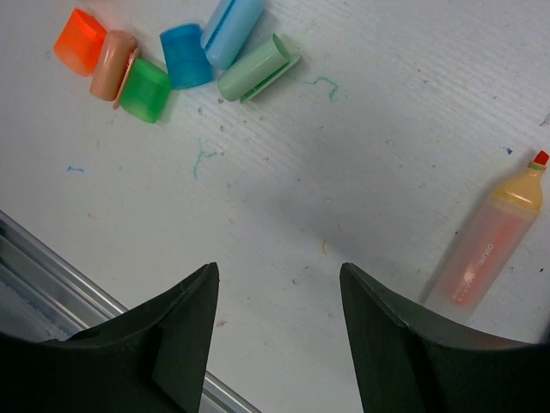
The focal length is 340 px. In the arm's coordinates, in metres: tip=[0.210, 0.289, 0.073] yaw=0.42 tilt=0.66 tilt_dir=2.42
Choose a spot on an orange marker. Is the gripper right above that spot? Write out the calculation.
Orange marker: pixel (510, 210)
Going straight down, the gripper lands at: (310, 214)
Offset right in the image ≈ 0.101 m
Offset up in the image ≈ 0.015 m
Image right, in the arm's axes = (cos(yaw), sin(yaw)) = (cos(0.42), sin(0.42)) = (0.913, 0.408)
Image up, in the arm's axes = (-sin(yaw), cos(yaw)) = (-0.408, 0.913)
Move = offset right × image right + offset up × image up = 0.101 × (0.913, 0.408) + 0.015 × (-0.408, 0.913) = (0.086, 0.055) m
Target = tip + move = (0.210, 0.289) + (0.086, 0.055) = (0.296, 0.344) m
Length of the move = √(0.086² + 0.055²) = 0.102 m
Lined up (within 0.02 m)? 0.102 ≥ 0.02, so no
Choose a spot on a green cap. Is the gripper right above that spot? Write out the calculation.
Green cap: pixel (146, 92)
Going straight down, the gripper lands at: (310, 214)
Offset right in the image ≈ -0.100 m
Offset up in the image ≈ 0.071 m
Image right, in the arm's axes = (cos(yaw), sin(yaw)) = (cos(0.42), sin(0.42)) = (0.913, 0.408)
Image up, in the arm's axes = (-sin(yaw), cos(yaw)) = (-0.408, 0.913)
Move = offset right × image right + offset up × image up = -0.100 × (0.913, 0.408) + 0.071 × (-0.408, 0.913) = (-0.120, 0.024) m
Target = tip + move = (0.210, 0.289) + (-0.120, 0.024) = (0.090, 0.313) m
Length of the move = √((-0.120)² + 0.024²) = 0.122 m
Lined up (within 0.02 m)? 0.122 ≥ 0.02, so no
